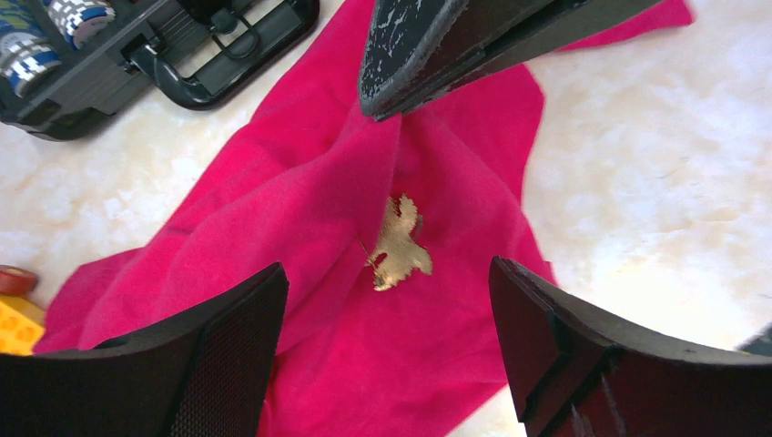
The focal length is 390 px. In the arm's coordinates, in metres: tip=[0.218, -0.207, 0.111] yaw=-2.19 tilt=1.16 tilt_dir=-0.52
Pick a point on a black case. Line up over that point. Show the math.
Black case: at (124, 61)
Spot straight below the gripper: (422, 290)
Gap right in the picture ~ -0.204 m
Gap up in the picture ~ 0.159 m
Picture right, in the arm's axes = (cos(yaw), sin(yaw)) = (cos(-2.19), sin(-2.19)) = (-0.580, -0.814)
Picture up, in the arm's axes = (-sin(yaw), cos(yaw)) = (0.814, -0.580)
Move = gap right * picture right + gap up * picture up = -0.204 * (-0.580, -0.814) + 0.159 * (0.814, -0.580) = (0.248, 0.074) m
Goal = tip + move = (0.218, -0.207) + (0.248, 0.074) = (0.466, -0.133) m
Length of the move = sqrt(0.248**2 + 0.074**2) = 0.259 m
Lined up to begin with (within 0.02 m)? 0.259 >= 0.02, so no
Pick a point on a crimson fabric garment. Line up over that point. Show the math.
Crimson fabric garment: at (390, 368)
Spot straight below the gripper: (422, 290)
Gap right in the picture ~ -0.019 m
Gap up in the picture ~ -0.042 m
Picture right, in the arm's axes = (cos(yaw), sin(yaw)) = (cos(-2.19), sin(-2.19)) = (-0.580, -0.814)
Picture up, in the arm's axes = (-sin(yaw), cos(yaw)) = (0.814, -0.580)
Move = gap right * picture right + gap up * picture up = -0.019 * (-0.580, -0.814) + (-0.042) * (0.814, -0.580) = (-0.023, 0.040) m
Goal = tip + move = (0.218, -0.207) + (-0.023, 0.040) = (0.195, -0.167) m
Length of the move = sqrt((-0.023)**2 + 0.040**2) = 0.046 m
Lined up to begin with (within 0.02 m)? 0.046 >= 0.02, so no
